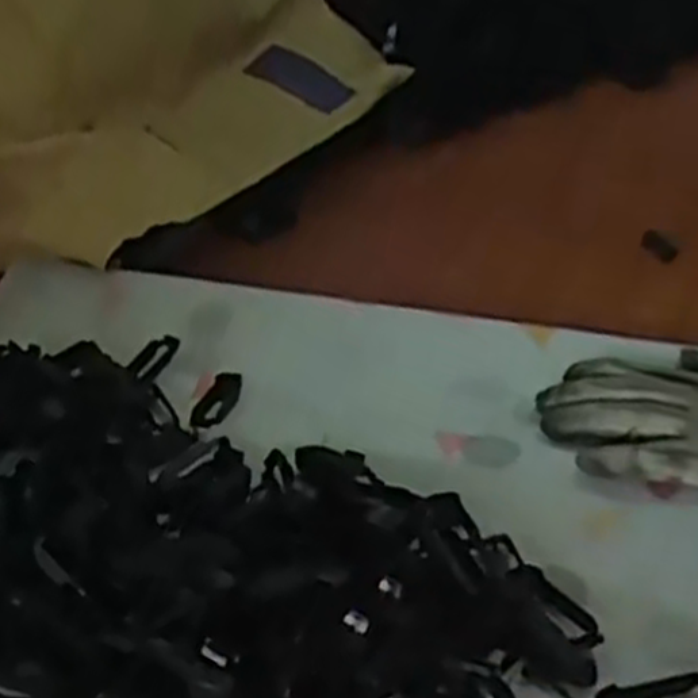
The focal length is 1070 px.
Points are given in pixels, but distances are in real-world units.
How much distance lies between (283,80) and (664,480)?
527 millimetres

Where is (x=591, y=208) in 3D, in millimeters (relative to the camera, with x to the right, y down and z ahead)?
(267, -154, 1241)

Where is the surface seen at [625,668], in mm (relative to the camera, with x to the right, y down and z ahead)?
(118, 138, 467)

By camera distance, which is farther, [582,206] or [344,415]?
[582,206]

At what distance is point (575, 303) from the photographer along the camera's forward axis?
4.134ft

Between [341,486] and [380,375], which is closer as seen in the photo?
[341,486]

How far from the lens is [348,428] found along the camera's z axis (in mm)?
622

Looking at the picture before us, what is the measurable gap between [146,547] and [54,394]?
132 millimetres

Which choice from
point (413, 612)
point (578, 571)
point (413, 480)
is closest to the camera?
point (413, 612)

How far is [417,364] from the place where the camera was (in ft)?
2.143

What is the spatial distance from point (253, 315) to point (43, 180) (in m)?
0.228

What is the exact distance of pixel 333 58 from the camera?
98.9cm

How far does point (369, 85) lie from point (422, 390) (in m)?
0.425

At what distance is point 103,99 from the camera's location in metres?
0.825

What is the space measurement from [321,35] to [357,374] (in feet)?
1.520

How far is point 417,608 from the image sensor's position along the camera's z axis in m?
0.470

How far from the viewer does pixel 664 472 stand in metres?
0.558

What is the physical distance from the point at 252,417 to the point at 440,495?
0.143m

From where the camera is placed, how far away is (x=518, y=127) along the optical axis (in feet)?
3.538

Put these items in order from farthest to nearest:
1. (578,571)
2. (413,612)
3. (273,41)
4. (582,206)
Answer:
(582,206) > (273,41) > (578,571) > (413,612)

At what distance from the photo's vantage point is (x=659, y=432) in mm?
576

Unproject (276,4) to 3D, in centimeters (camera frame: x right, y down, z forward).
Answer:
(-6.6, -30.6, 97.2)
